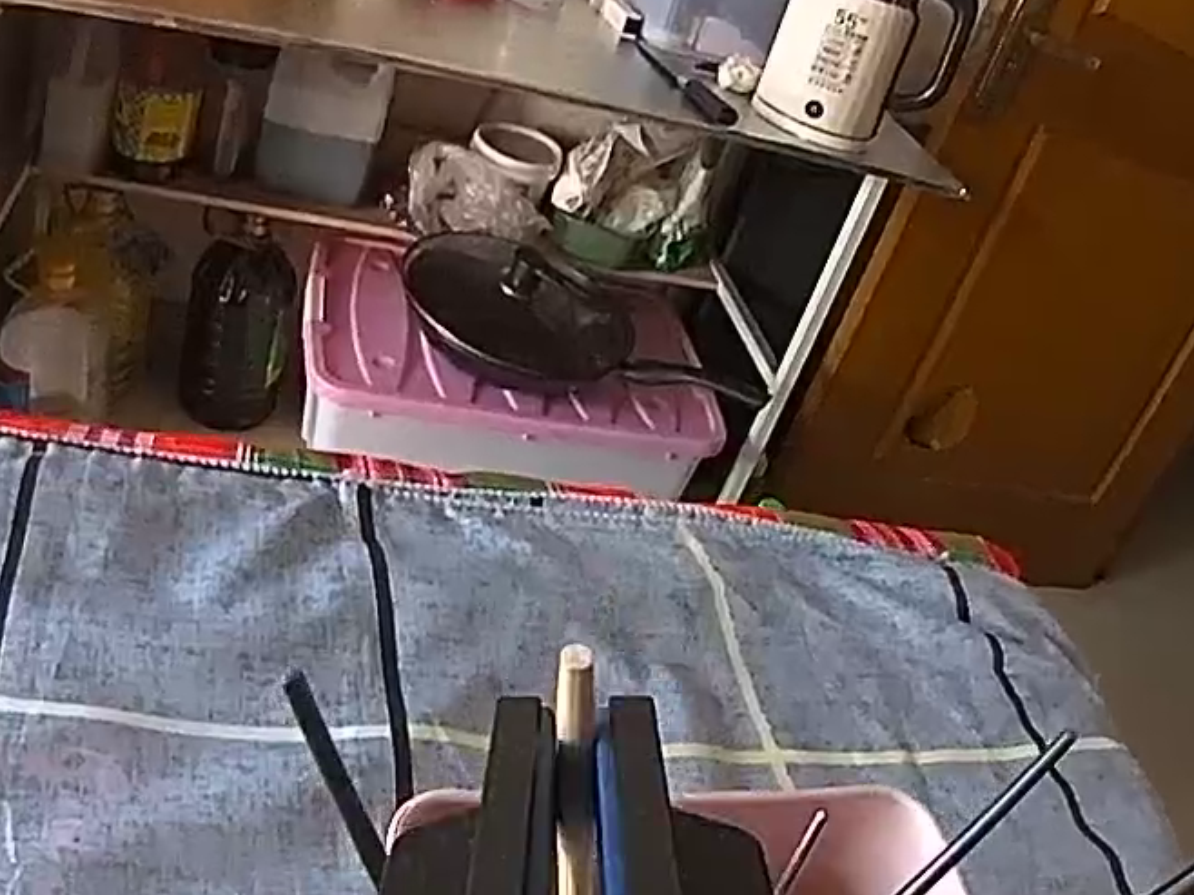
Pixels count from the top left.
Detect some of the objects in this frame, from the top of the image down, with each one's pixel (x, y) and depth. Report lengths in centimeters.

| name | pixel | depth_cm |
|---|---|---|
| clear plastic container | [242, 69] | 135.1 |
| clear plastic container | [78, 97] | 128.6 |
| clear plastic container | [325, 118] | 139.9 |
| black frying pan | [510, 313] | 135.0 |
| dark glass bottle | [240, 322] | 154.7 |
| pink storage box | [376, 385] | 130.7 |

